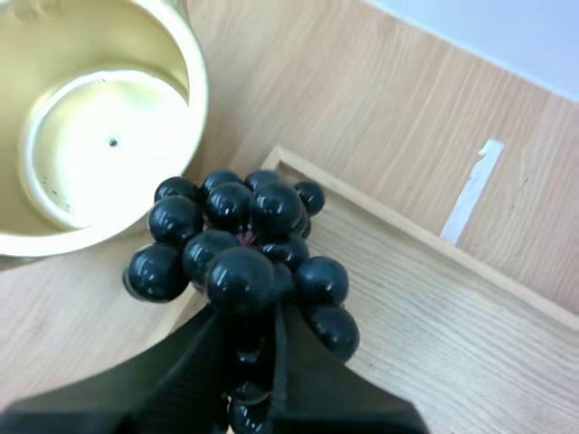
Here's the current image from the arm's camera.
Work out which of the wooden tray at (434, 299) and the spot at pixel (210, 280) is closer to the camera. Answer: The spot at pixel (210, 280).
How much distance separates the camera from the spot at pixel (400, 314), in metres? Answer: Around 0.221 metres.
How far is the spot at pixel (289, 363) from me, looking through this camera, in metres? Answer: Around 0.069 metres.
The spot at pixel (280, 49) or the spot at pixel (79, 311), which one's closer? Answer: The spot at pixel (79, 311).
